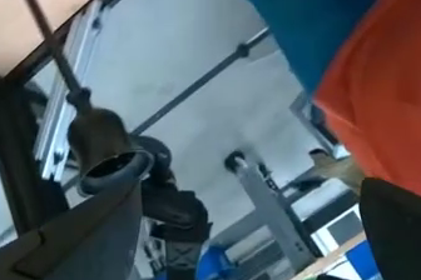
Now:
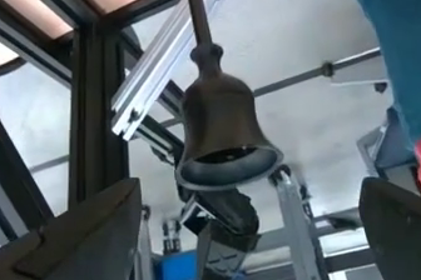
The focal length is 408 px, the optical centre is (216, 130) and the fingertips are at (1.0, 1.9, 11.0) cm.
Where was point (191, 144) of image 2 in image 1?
[81, 166]
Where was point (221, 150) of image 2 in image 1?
[100, 164]
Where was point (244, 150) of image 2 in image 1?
[123, 158]
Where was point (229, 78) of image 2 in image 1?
[99, 109]
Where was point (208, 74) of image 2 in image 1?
[82, 112]
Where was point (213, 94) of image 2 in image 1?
[88, 125]
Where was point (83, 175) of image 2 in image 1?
[25, 220]
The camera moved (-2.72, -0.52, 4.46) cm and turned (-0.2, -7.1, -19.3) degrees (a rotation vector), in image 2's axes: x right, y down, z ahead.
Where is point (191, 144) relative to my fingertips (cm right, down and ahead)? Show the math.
In image 1: (81, 166)
Lens distortion: small
Without the rotation = (81, 166) rotated by (0.2, 7.1, 19.3) degrees = (130, 127)
Parallax in x = 130 - 191 = -61 px
Pixels from centre = 130 - 216 = -86 px
Depth = (focal length * move right - pixels from centre * move ahead) / parallax = (408 * (-2.72) - (-86) * 4.46) / (-61) = (-1109.76 - (-383.56)) / (-61) = -726.2 / (-61) = 11.9 cm
Right of the camera = (x - centre x) * depth / focal length = (191 - 216) * 11.9 / 408 = -0.7 cm
Down from the camera = (y - centre y) * depth / focal length = (144 - 130) * 11.9 / 408 = 0.4 cm
Offset = (right, down, depth) - fingertips = (-0.7, 0.4, 11.9) - (1.0, 1.9, 11.0) = (-1.7, -1.5, 0.9) cm
Between the fingers? maybe
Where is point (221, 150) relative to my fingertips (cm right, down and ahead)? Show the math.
In image 1: (100, 164)
Lens distortion: small
Without the rotation = (100, 164) rotated by (0.2, 7.1, 19.3) degrees = (148, 131)
Parallax in x = 148 - 221 = -73 px
Pixels from centre = 148 - 216 = -68 px
Depth = (focal length * move right - pixels from centre * move ahead) / parallax = (408 * (-2.72) - (-68) * 4.46) / (-73) = (-1109.76 - (-303.28)) / (-73) = -806.48 / (-73) = 11.0 cm
Right of the camera = (x - centre x) * depth / focal length = (221 - 216) * 11.0 / 408 = 0.1 cm
Down from the camera = (y - centre y) * depth / focal length = (150 - 130) * 11.0 / 408 = 0.5 cm
Offset = (right, down, depth) - fingertips = (0.1, 0.5, 11.0) - (1.0, 1.9, 11.0) = (-0.9, -1.4, 0.0) cm
Between the fingers? maybe
